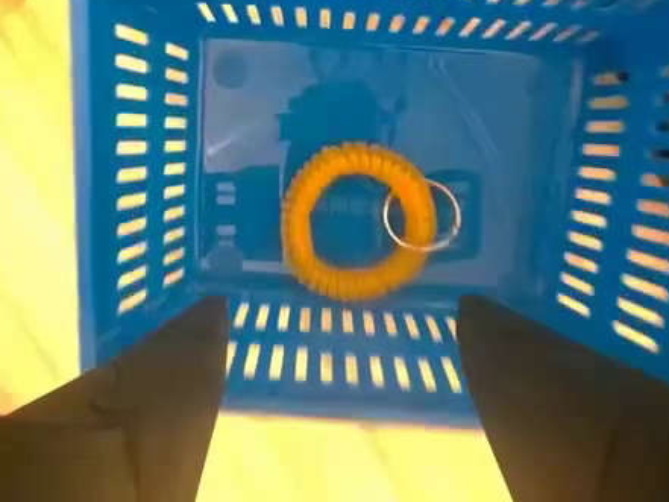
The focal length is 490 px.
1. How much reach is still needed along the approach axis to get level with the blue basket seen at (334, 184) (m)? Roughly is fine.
0.06 metres.
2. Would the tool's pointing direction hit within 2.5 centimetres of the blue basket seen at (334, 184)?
Yes.
